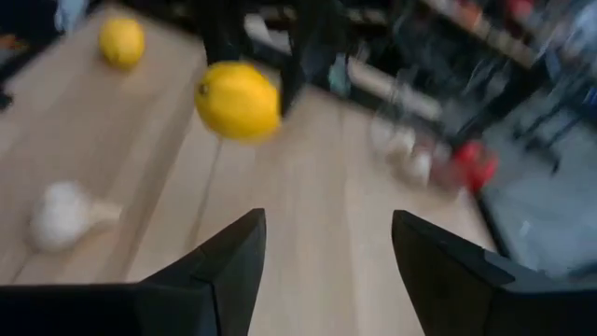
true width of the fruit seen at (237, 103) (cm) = 5.0
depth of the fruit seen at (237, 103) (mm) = 177
